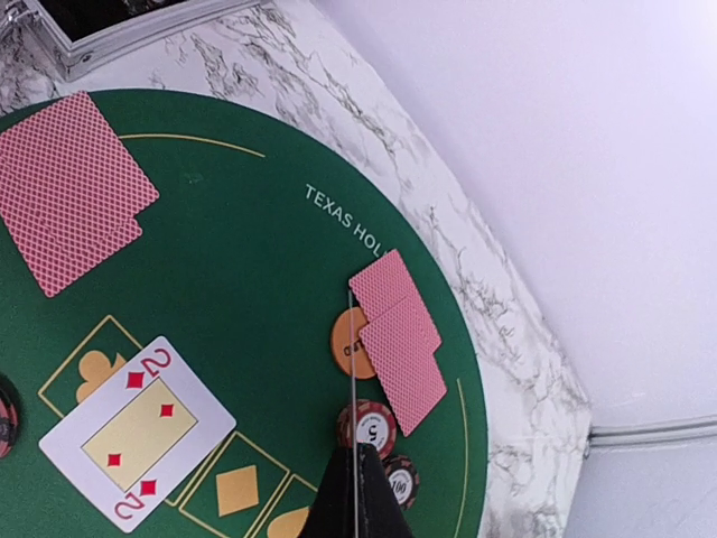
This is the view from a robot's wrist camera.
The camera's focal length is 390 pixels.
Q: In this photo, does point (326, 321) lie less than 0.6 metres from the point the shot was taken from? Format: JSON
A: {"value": true}
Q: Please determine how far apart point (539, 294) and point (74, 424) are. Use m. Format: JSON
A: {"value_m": 0.493}
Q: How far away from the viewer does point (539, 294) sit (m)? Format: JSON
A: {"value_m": 0.457}
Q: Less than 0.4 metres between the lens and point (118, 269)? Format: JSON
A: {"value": true}
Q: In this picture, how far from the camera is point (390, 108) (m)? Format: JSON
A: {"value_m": 0.362}
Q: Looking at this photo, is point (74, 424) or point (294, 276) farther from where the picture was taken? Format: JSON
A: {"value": "point (294, 276)"}
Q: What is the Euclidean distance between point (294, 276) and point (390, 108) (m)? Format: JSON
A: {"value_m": 0.217}
